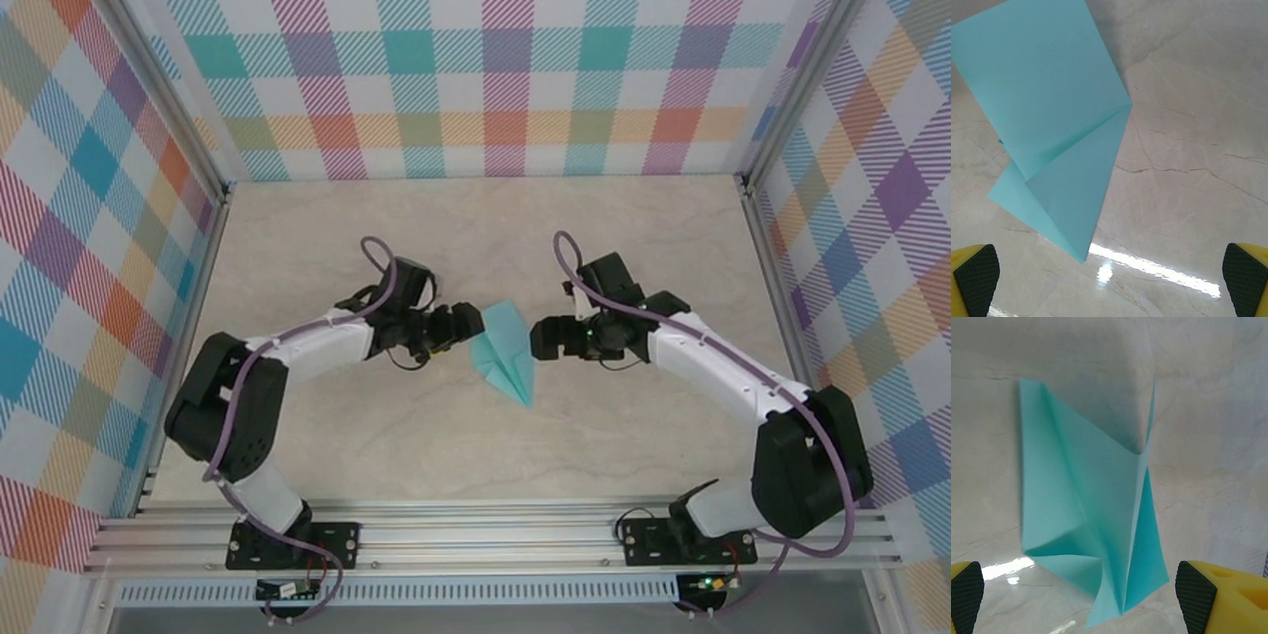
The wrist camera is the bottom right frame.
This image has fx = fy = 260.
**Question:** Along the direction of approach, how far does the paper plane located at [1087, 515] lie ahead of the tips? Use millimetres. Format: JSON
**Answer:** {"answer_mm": 82}

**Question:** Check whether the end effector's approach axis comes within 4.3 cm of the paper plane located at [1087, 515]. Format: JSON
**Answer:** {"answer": true}

